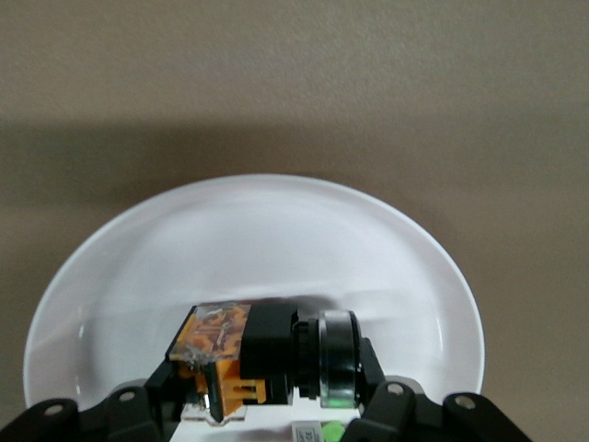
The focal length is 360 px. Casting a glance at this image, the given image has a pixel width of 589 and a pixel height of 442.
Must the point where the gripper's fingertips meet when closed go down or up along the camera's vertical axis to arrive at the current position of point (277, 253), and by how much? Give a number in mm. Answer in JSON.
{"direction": "up", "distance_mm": 47}

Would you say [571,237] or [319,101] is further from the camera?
[571,237]

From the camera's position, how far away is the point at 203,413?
0.432 feet

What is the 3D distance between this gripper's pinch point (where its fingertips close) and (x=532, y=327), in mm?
126

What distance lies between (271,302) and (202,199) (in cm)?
5.4

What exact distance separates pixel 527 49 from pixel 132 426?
0.180 meters

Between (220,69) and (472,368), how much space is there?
0.158 metres

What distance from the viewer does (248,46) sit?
124 mm

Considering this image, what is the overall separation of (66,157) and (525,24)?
0.577ft

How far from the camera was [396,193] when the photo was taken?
0.146 m

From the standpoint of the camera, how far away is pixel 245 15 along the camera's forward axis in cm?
12.1

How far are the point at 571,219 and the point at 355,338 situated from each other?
112 millimetres

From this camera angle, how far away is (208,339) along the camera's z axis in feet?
0.424

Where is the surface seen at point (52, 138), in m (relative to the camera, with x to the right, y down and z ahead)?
(-0.088, -0.030, 0.127)

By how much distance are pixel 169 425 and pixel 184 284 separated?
0.166 feet

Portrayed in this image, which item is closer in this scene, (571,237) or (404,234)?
(404,234)

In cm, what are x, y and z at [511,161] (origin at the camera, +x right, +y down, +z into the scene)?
(8.8, -2.5, 14.6)

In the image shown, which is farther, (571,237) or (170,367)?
(571,237)

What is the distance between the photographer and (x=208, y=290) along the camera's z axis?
14.6 cm

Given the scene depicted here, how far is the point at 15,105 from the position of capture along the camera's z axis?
0.404 feet

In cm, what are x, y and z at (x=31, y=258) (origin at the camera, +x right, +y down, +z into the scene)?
(-10.5, 1.4, 13.9)

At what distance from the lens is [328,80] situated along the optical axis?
0.427ft

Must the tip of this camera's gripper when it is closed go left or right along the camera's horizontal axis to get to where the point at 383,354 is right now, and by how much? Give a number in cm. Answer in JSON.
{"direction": "right", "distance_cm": 5.1}

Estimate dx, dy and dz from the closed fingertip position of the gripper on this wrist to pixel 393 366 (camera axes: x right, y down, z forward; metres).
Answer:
(0.056, 0.007, 0.001)

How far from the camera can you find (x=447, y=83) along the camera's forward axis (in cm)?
13.4
